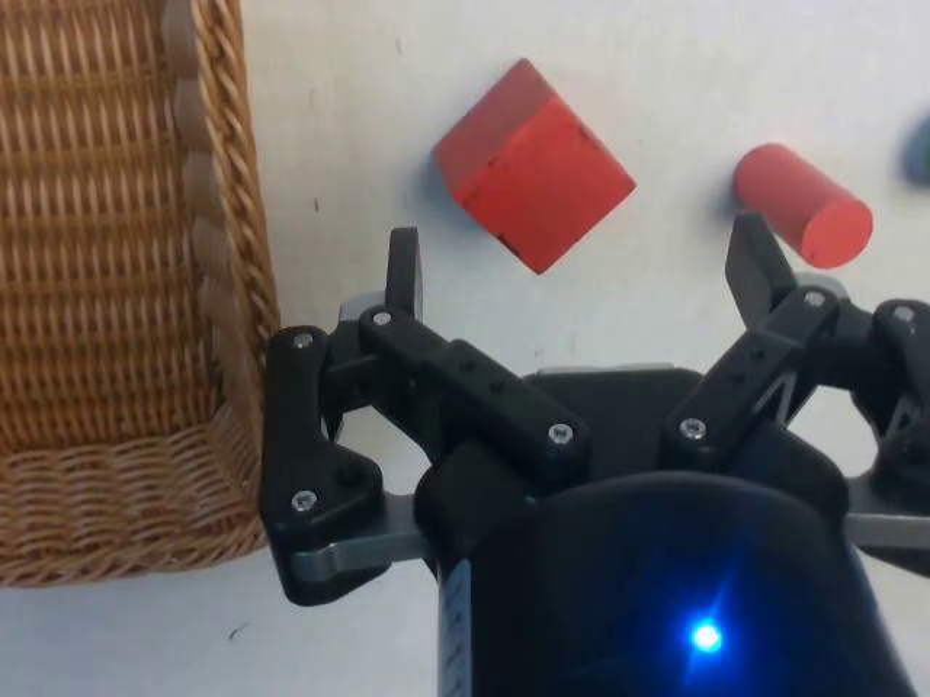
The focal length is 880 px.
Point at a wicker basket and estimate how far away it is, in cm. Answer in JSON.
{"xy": [140, 305], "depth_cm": 34.7}
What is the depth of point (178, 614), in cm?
46.1
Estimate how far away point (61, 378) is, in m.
0.357
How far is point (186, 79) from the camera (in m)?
0.282
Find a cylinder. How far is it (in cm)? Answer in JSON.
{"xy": [824, 224], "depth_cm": 32.7}
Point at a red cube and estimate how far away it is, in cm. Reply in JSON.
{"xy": [520, 163], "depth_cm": 30.5}
